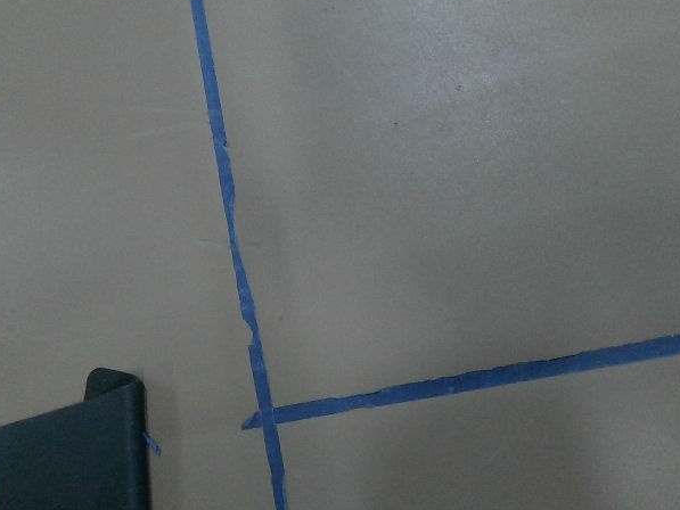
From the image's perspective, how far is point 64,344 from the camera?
377 millimetres

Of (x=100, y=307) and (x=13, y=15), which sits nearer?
(x=100, y=307)

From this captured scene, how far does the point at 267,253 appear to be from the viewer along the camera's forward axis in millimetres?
338

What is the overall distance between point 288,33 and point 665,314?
27.9 cm

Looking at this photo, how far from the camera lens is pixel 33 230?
0.394 metres

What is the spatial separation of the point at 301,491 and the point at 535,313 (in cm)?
17.4

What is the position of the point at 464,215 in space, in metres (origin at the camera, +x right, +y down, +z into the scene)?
(0.072, -0.023, 0.305)

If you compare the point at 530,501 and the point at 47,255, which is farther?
the point at 47,255

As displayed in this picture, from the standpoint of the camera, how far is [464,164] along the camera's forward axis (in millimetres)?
307

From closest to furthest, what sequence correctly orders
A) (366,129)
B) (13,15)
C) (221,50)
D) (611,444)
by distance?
(611,444) → (366,129) → (221,50) → (13,15)

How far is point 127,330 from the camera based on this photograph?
1.191 feet

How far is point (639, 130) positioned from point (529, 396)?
0.155 m

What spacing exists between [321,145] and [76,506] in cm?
28.9

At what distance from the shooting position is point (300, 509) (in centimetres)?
31.7

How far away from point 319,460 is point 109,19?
34.7cm

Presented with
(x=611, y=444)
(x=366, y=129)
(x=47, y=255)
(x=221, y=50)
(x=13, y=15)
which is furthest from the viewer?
(x=13, y=15)

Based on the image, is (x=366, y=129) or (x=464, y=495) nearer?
(x=464, y=495)

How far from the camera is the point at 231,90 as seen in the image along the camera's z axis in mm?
355

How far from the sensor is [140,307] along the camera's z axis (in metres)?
0.362

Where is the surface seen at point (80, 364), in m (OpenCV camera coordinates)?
(-0.184, 0.078, 0.372)

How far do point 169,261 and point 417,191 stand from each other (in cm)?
17.4

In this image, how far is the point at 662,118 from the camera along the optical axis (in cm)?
28.0

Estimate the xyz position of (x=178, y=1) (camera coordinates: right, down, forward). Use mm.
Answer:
(-115, -181, 374)
